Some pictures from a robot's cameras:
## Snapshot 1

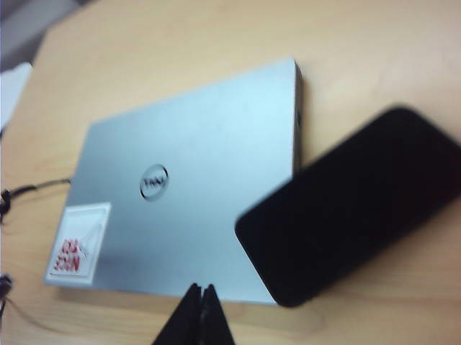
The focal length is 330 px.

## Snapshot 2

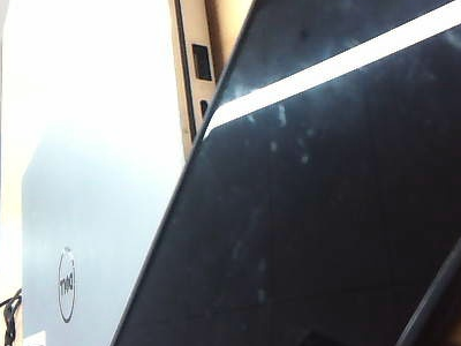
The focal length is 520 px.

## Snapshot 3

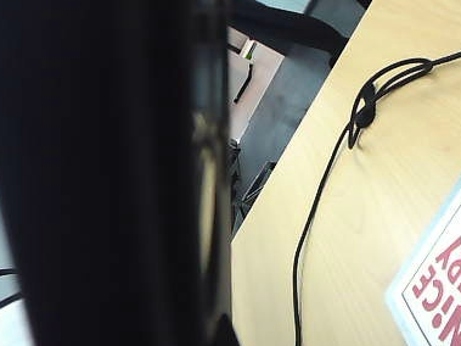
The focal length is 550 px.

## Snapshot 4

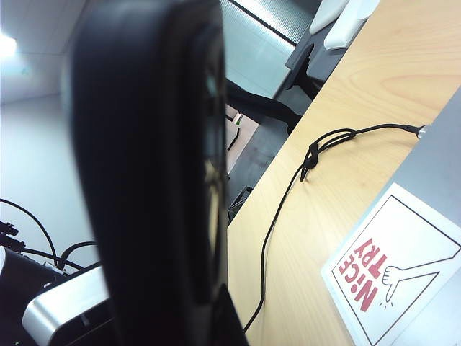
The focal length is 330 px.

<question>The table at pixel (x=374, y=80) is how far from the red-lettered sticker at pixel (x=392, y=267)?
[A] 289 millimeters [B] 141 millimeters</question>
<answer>A</answer>
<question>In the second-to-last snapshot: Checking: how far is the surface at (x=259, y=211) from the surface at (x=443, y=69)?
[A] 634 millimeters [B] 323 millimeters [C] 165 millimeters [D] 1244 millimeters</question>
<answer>B</answer>
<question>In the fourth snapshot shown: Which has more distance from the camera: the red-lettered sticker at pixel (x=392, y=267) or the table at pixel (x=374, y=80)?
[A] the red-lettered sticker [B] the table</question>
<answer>B</answer>
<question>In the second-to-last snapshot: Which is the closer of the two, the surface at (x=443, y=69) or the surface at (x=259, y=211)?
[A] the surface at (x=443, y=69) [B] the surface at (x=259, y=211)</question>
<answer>A</answer>
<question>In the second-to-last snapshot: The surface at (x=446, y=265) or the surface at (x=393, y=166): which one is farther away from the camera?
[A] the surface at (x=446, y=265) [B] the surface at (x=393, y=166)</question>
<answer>B</answer>
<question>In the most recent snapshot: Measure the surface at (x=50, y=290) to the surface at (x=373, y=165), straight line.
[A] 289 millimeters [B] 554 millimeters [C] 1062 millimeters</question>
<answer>A</answer>
